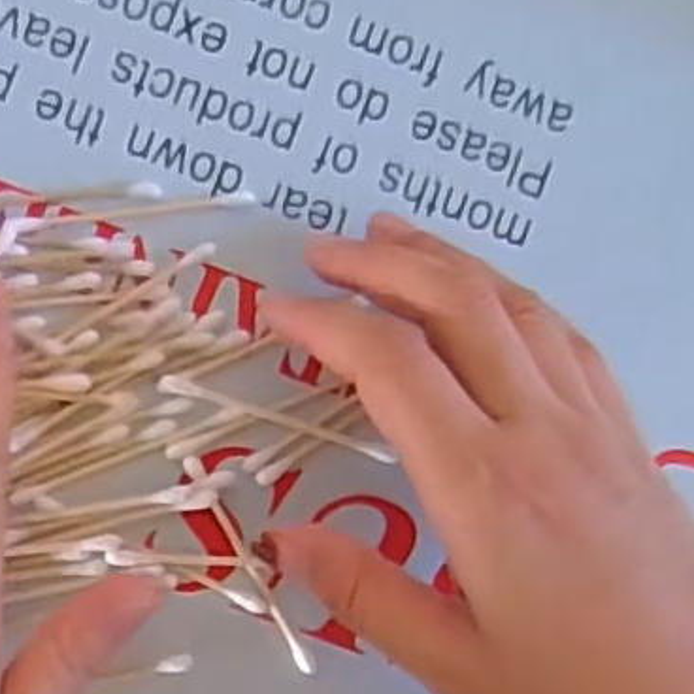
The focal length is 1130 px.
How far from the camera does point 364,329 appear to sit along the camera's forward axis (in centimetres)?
28.3

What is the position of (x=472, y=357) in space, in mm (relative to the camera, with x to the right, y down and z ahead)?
(30, 3, 278)

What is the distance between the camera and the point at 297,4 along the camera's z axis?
0.342m

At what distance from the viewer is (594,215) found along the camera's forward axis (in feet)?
1.154

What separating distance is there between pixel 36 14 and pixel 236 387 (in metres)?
0.123

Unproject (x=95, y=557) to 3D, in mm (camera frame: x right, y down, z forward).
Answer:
(-71, 60, 313)

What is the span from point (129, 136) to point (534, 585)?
0.571 ft

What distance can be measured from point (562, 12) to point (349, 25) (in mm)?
65

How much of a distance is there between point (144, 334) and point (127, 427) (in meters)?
0.027

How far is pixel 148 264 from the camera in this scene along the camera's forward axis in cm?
32.3

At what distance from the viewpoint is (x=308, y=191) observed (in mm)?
337

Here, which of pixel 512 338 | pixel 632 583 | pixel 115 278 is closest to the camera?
pixel 632 583

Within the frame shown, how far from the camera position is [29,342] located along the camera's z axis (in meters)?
0.314

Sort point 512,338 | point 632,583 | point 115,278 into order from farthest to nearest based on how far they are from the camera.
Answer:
point 115,278, point 512,338, point 632,583

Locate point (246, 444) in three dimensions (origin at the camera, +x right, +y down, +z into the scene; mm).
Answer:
(-29, 28, 326)

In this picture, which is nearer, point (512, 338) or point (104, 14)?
point (512, 338)

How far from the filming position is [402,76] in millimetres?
345

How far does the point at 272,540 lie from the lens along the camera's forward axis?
0.952 ft

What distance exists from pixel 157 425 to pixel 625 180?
0.160 meters

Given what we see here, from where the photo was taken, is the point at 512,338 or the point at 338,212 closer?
the point at 512,338

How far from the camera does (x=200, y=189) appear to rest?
0.332 metres

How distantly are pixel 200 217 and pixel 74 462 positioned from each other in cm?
8.0
